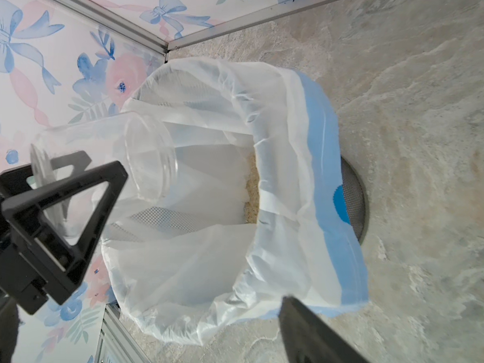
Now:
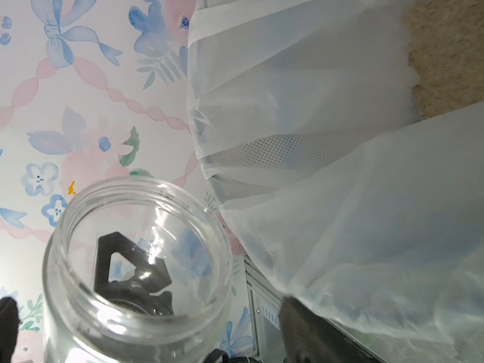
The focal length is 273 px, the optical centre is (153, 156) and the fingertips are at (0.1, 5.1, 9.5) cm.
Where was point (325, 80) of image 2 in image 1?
[197, 177]
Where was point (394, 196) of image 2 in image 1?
[211, 266]
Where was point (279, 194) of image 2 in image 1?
[146, 245]
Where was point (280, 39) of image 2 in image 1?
[178, 140]
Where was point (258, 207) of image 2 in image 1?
[129, 251]
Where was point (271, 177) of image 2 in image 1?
[146, 232]
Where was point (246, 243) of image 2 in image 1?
[112, 276]
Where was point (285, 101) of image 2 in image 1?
[171, 182]
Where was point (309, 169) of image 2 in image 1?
[171, 234]
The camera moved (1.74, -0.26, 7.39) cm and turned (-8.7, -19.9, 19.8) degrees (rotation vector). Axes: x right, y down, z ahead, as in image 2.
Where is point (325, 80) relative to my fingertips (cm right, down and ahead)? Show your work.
In image 1: (197, 177)
Lens distortion: small
Corrected for the turn = (197, 177) rotated by (8.7, 19.9, -19.8) degrees = (301, 100)
Parallax in x = 301 − 325 = -24 px
Pixels from centre = 301 − 153 = 148 px
Depth = (focal length × move right − pixels from centre × move ahead) / parallax = (273 × 1.74 − 148 × 7.39) / (-24) = (475.02 − 1093.72) / (-24) = -618.7 / (-24) = 25.8 cm
Right of the camera ≈ 16.3 cm
Down from the camera ≈ -6.8 cm
Offset = (right, down, depth) − fingertips = (16.3, -6.8, 25.8) − (0.1, 5.1, 9.5) = (16.2, -11.9, 16.3) cm
Between the fingers? no
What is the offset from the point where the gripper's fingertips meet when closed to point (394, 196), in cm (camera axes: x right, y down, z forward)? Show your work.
In image 1: (211, 266)
Lens distortion: small, but non-square pixels can throw off triangulation
Depth by eye ≈ 19.9 cm
Right of the camera ≈ 17.7 cm
Down from the camera ≈ 2.8 cm
Offset = (right, down, depth) − fingertips = (17.7, 2.8, 19.9) − (0.1, 5.1, 9.5) = (17.6, -2.3, 10.4) cm
Between the fingers? no
